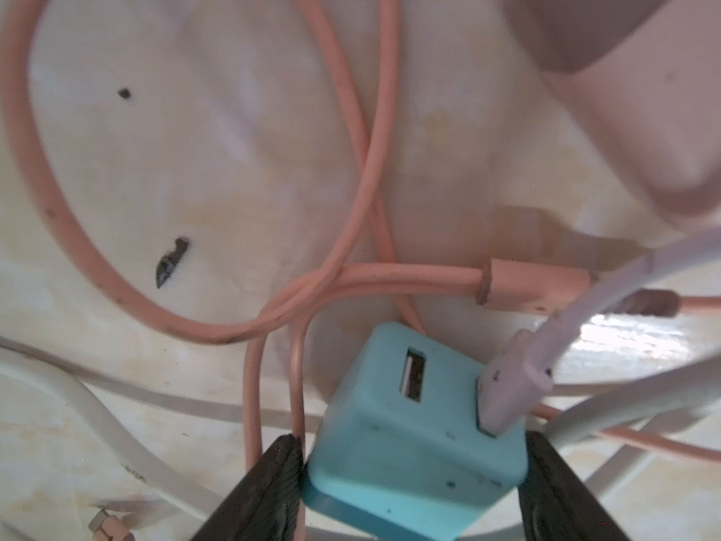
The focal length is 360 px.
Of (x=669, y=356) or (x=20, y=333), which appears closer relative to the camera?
(x=669, y=356)

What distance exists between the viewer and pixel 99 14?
0.077 meters

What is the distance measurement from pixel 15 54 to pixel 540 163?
0.113 metres

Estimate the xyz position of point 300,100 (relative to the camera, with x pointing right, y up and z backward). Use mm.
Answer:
(-12, 33, -75)

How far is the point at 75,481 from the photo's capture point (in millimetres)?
164

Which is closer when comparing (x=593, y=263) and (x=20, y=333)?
(x=593, y=263)

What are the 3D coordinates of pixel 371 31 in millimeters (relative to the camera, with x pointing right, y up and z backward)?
(2, 42, -66)

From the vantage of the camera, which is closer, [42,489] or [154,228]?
[154,228]

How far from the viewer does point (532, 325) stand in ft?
0.285

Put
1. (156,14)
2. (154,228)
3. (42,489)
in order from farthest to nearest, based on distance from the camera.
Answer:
1. (42,489)
2. (154,228)
3. (156,14)

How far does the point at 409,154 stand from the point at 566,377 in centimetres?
6.9

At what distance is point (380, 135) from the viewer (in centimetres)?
7.3

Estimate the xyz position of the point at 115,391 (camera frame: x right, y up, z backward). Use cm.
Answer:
(-7.9, -3.6, -13.2)

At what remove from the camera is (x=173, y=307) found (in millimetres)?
110

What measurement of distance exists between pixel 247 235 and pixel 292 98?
3.4 centimetres

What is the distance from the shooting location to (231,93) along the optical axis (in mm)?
78

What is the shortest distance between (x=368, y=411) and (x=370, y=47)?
65 millimetres

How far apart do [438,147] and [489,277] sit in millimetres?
28

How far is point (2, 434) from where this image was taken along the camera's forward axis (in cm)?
15.8

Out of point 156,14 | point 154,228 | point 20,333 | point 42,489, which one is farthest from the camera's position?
point 42,489

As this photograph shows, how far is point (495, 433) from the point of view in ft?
0.241

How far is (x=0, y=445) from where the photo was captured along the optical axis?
161 millimetres

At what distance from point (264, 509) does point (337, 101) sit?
7.8cm
